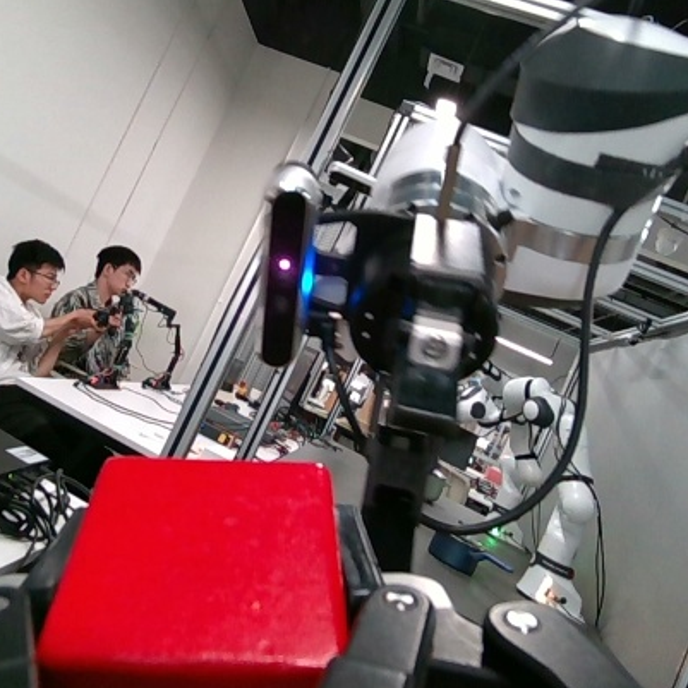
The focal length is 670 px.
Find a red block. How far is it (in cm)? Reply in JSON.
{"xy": [203, 582], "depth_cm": 11.5}
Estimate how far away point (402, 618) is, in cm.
10.9
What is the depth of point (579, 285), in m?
0.420
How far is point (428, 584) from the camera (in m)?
0.249
